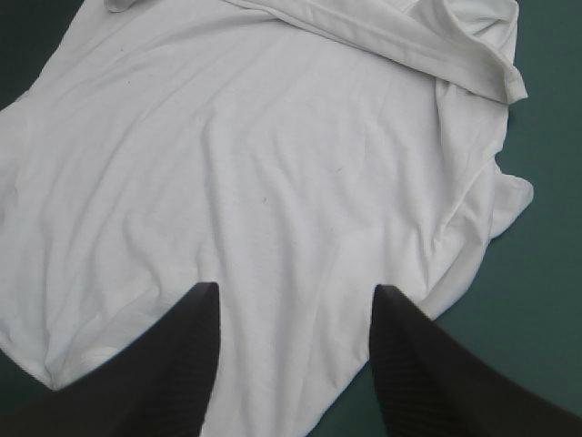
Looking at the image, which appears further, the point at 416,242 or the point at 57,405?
the point at 416,242

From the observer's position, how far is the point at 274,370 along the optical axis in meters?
0.354

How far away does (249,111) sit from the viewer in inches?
17.88

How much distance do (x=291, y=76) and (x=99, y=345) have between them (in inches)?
12.16

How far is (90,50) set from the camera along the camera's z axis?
1.728 feet

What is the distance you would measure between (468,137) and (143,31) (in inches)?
14.86

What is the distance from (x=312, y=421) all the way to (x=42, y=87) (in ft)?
1.485

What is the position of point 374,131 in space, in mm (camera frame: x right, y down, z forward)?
(78, -61, 417)

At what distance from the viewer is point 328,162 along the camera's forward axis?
414 millimetres

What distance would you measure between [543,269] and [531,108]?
143mm

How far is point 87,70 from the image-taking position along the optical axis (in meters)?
0.516

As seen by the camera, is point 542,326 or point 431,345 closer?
point 431,345

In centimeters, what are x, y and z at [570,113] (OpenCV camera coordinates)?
(24.0, -7.2, 38.8)

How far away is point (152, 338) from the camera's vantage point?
0.089 meters

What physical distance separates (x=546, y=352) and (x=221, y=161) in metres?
0.311

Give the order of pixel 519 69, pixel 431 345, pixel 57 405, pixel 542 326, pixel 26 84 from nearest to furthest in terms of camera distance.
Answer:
pixel 57 405
pixel 431 345
pixel 542 326
pixel 519 69
pixel 26 84

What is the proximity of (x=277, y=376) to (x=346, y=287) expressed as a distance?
0.088 metres

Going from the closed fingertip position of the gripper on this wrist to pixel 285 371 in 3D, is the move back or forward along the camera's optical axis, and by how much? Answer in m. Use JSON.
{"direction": "forward", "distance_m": 0.230}

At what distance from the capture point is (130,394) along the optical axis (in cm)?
6.9

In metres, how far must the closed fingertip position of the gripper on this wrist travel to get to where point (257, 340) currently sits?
0.259

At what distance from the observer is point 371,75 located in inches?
17.39

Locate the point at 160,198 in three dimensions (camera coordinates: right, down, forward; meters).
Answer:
(-0.125, 0.001, 0.434)

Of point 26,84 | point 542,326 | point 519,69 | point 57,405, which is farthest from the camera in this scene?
point 26,84

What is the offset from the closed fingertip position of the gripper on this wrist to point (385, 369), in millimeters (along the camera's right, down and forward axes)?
(21, 8, -16)

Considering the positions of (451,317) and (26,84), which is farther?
(26,84)

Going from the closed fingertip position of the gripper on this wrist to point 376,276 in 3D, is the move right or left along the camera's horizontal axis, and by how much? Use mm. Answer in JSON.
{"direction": "right", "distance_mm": 69}

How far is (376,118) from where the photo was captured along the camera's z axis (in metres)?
0.422
